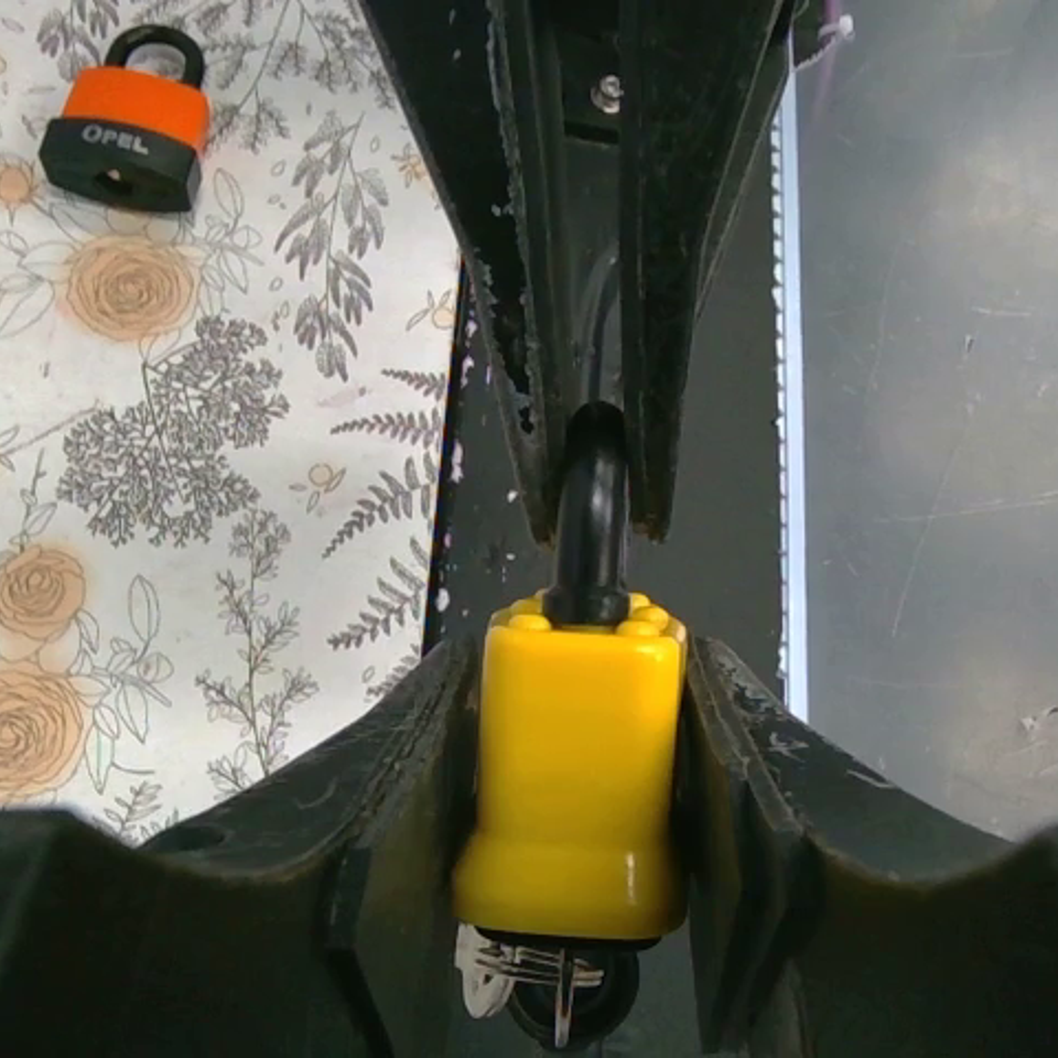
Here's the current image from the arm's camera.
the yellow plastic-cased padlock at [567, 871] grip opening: 0.9 inches
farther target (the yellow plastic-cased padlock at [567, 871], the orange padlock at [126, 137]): the orange padlock
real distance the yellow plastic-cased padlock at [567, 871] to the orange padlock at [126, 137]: 11.8 inches
